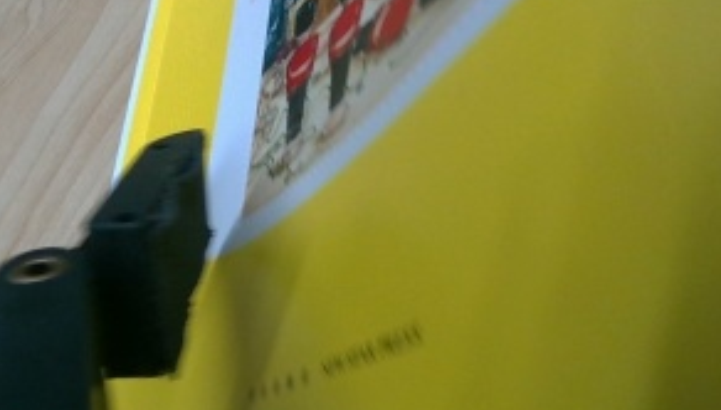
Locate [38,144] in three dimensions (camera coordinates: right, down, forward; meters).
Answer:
(-0.111, -0.021, 0.173)

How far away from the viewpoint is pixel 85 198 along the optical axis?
0.528ft

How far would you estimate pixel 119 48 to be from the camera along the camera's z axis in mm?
188

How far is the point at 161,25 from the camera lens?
169 millimetres

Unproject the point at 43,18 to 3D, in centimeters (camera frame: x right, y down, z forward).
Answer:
(-12.8, -7.5, 20.2)

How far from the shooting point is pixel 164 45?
0.164 metres

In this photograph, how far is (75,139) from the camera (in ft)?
0.563

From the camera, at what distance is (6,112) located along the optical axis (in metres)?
0.182

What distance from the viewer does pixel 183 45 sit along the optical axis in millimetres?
161

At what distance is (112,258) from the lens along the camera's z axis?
0.078 metres

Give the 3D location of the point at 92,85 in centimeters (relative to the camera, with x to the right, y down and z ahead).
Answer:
(-9.6, -4.3, 18.2)

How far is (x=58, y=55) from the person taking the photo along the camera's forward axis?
19.1 centimetres
